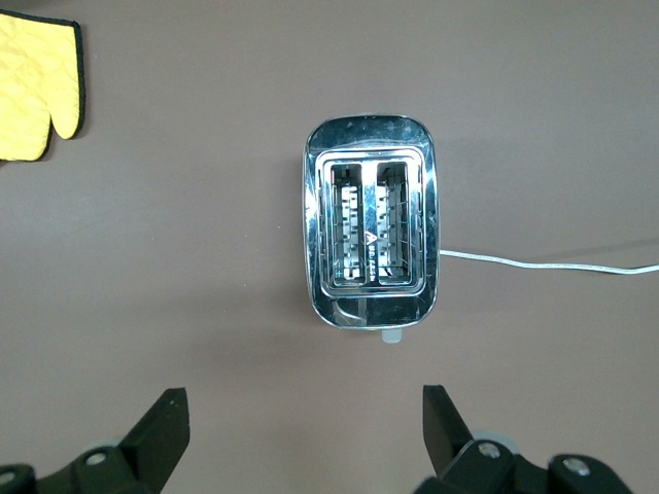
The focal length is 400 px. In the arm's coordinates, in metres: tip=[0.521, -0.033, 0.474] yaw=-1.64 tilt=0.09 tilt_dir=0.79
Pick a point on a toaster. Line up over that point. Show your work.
Toaster: pixel (371, 237)
Where the gripper would land: (338, 285)
Offset right in the picture ≈ 0.038 m
Offset up in the picture ≈ 0.056 m
Picture right, in the arm's axes = (cos(yaw), sin(yaw)) = (cos(-1.64), sin(-1.64)) = (-0.069, -0.998)
Picture up, in the arm's axes = (-sin(yaw), cos(yaw)) = (0.998, -0.069)
Move = offset right × picture right + offset up × picture up = 0.038 × (-0.069, -0.998) + 0.056 × (0.998, -0.069) = (0.053, -0.042) m
Goal = tip + move = (0.521, -0.033) + (0.053, -0.042) = (0.574, -0.075) m
Distance to move = √(0.053² + (-0.042)²) = 0.068 m
Already lined up (within 0.02 m)? 0.068 ≥ 0.02, so no
